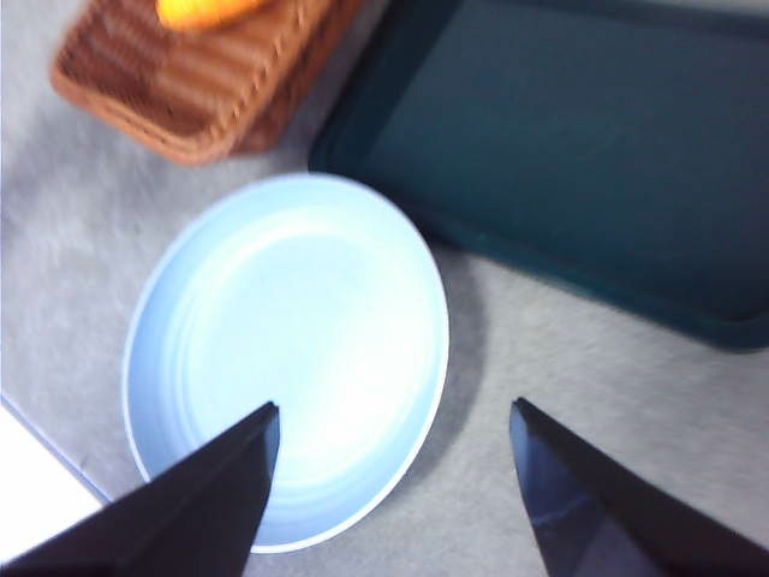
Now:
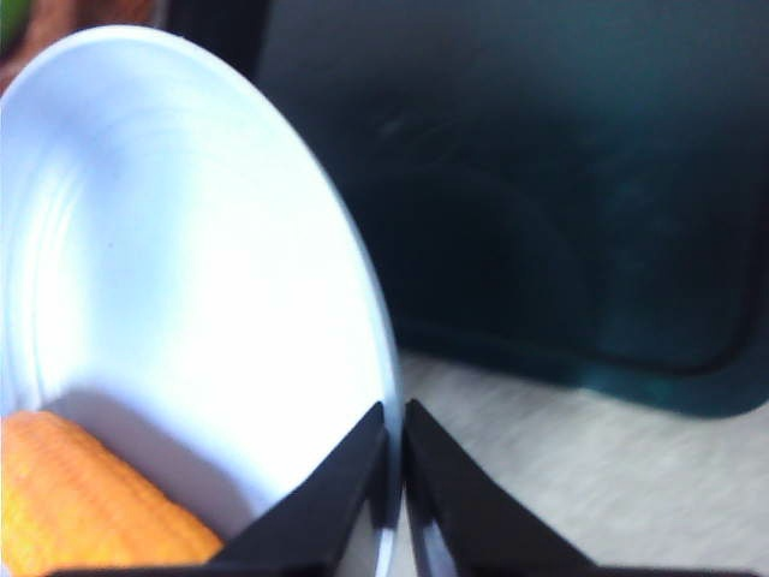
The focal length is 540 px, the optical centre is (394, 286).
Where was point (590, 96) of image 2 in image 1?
[712, 146]
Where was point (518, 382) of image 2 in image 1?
[602, 312]
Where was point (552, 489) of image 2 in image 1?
[606, 387]
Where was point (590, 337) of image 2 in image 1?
[667, 291]
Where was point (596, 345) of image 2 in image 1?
[670, 297]
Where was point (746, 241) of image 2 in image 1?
out of view
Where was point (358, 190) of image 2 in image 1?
[519, 156]
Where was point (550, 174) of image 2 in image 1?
[670, 185]
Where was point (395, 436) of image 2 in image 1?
on the gripper
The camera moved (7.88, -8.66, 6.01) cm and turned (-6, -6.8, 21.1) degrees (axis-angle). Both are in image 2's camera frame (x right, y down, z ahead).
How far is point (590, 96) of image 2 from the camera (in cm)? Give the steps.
Match in image 1: (712, 146)
Lens distortion: small
Corrected for the turn = (712, 146) rotated by (6, 6.8, -21.1) degrees = (727, -62)
Parallax in y = -62 − 96 = -158 px
Pixels from centre = -62 − 286 = -348 px
Depth = (focal length × move down − pixels from centre × move ahead) ÷ parallax = (540 × (-8.66) − (-348) × 6.01) ÷ (-158) = (-4676.4 − (-2091.48)) ÷ (-158) = -2584.92 ÷ (-158) = 16.4 cm
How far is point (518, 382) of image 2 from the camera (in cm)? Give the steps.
Match in image 1: (602, 312)
Lens distortion: small
Corrected for the turn = (602, 312) rotated by (6, 6.8, -21.1) degrees = (665, 163)
Parallax in y = 163 − 382 = -219 px
Pixels from centre = 163 − 286 = -123 px
Depth = (focal length × move down − pixels from centre × move ahead) ÷ parallax = (540 × (-8.66) − (-123) × 6.01) ÷ (-219) = (-4676.4 − (-739.23)) ÷ (-219) = -3937.17 ÷ (-219) = 18.0 cm
